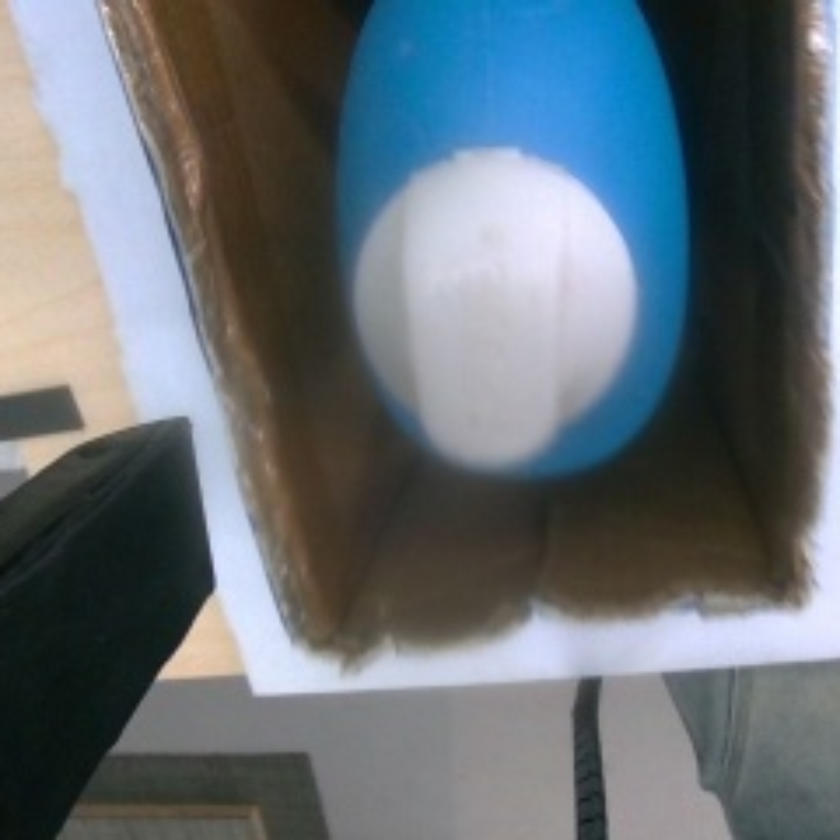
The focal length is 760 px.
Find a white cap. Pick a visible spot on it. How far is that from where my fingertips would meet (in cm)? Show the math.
Where the fingertips would meet: pixel (566, 471), depth ≈ 11.4 cm
White cap: pixel (491, 309), depth ≈ 10.4 cm
Ahead = object depth - fingertip depth = 10.4 - 11.4 = -1.0 cm
Right of the fingertips ≈ -1.1 cm
Down from the fingertips ≈ -2.3 cm
Total distance = √(ahead² + right² + down²) = √((-1.0)² + (-1.1)² + (-2.3)²) = 2.7 cm
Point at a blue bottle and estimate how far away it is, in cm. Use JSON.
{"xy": [512, 229], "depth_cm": 10.1}
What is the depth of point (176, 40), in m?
0.118
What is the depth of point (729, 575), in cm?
13.0
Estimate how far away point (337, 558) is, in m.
0.151
